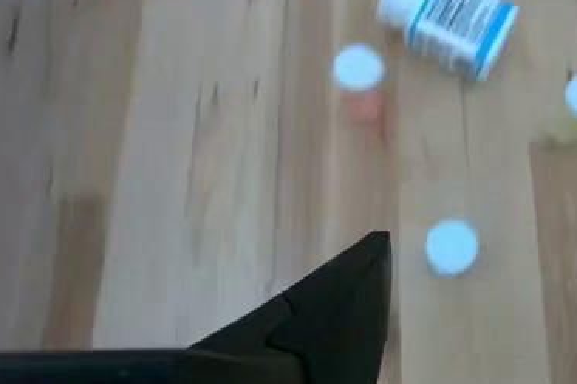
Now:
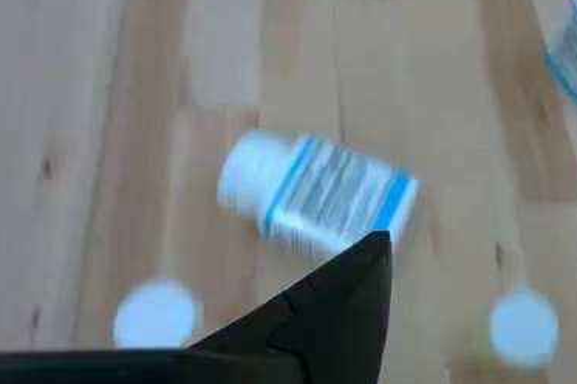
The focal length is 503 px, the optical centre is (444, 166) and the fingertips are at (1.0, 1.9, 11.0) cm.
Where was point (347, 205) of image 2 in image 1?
[468, 19]
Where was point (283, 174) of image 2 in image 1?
out of view
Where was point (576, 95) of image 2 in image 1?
out of view
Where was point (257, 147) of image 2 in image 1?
out of view
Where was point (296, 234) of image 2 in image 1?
[433, 37]
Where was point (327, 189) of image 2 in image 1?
[455, 7]
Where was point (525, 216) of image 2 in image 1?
out of view
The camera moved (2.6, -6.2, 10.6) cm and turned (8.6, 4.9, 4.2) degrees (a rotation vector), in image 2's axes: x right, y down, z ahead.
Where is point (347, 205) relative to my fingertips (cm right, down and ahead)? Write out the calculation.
In image 1: (468, 19)
Lens distortion: small
Corrected for the turn = (468, 19) rotated by (-8.6, -4.9, -4.2) degrees = (417, 98)
Shift in y = 98 − 205 = -107 px
Pixels from centre = 98 − 166 = -68 px
Depth = (focal length × move down − pixels from centre × move ahead) ÷ shift = (503 × (-6.2) − (-68) × 10.6) ÷ (-107) = (-3118.6 − (-720.8)) ÷ (-107) = -2397.8 ÷ (-107) = 22.4 cm
Right of the camera = (x − centre x) × depth ÷ focal length = (347 − 444) × 22.4 ÷ 503 = -4.3 cm
Down from the camera = (y − centre y) × depth ÷ focal length = (205 − 166) × 22.4 ÷ 503 = 1.7 cm
From the fingertips = (right, down, depth) − fingertips = (-4.3, 1.7, 22.4) − (1.0, 1.9, 11.0) = (-5.3, -0.2, 11.4) cm
Would the fingertips close on that exact spot? no
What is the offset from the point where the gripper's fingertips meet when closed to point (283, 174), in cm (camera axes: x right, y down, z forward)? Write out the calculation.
In image 1: out of view, so can't triangulate
Estimated depth ≈ 22.4 cm
Right of the camera = (x − centre x) × depth ÷ focal length = (283 − 444) × 22.4 ÷ 503 = -7.2 cm
Down from the camera = (y − centre y) × depth ÷ focal length = (174 − 166) × 22.4 ÷ 503 = 0.4 cm
From the fingertips = (right, down, depth) − fingertips = (-7.2, 0.4, 22.4) − (1.0, 1.9, 11.0) = (-8.2, -1.5, 11.4) cm
Would the fingertips close on that exact spot? no
